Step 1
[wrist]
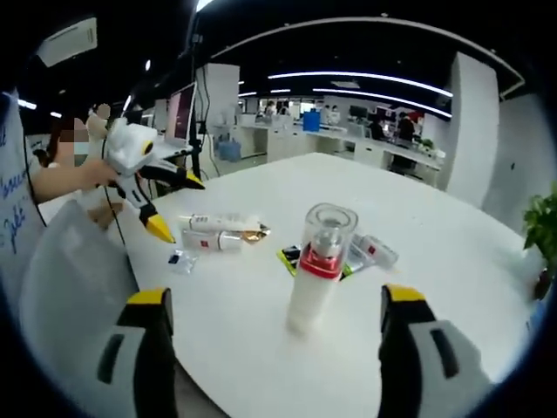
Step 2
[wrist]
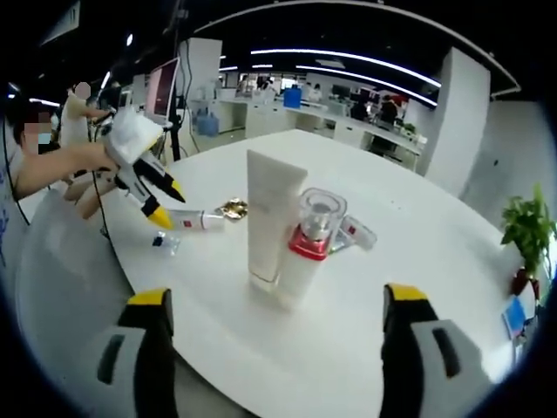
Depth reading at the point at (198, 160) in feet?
The point at (198, 160) sits about 2 ft away.
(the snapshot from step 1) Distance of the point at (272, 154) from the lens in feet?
That's 10 ft.
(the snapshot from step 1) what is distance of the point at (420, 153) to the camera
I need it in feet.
It's roughly 8 ft from the lens.
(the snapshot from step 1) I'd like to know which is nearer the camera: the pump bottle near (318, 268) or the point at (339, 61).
The pump bottle near (318, 268).
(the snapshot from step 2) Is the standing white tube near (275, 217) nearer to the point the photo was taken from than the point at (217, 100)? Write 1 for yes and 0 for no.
1
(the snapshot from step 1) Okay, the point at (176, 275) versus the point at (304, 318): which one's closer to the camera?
The point at (304, 318) is the nearer one.
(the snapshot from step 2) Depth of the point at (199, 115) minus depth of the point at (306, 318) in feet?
10 ft farther.
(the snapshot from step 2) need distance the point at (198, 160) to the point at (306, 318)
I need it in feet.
It comes to 2 ft.
